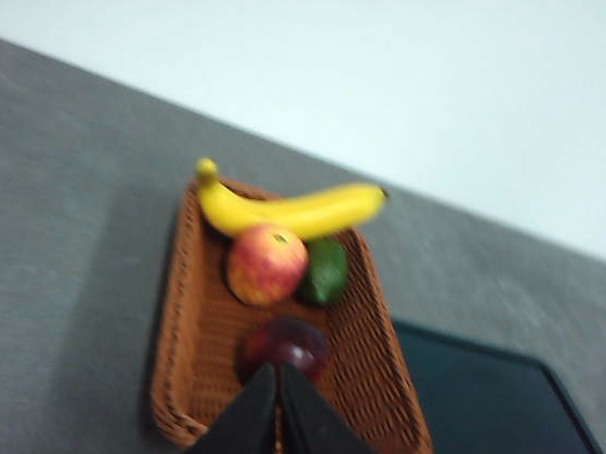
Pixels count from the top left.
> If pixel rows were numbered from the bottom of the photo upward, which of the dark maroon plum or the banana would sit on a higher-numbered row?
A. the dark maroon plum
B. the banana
B. the banana
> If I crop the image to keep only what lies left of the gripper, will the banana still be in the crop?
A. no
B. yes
A. no
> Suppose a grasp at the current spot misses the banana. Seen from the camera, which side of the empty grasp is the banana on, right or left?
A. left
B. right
B. right
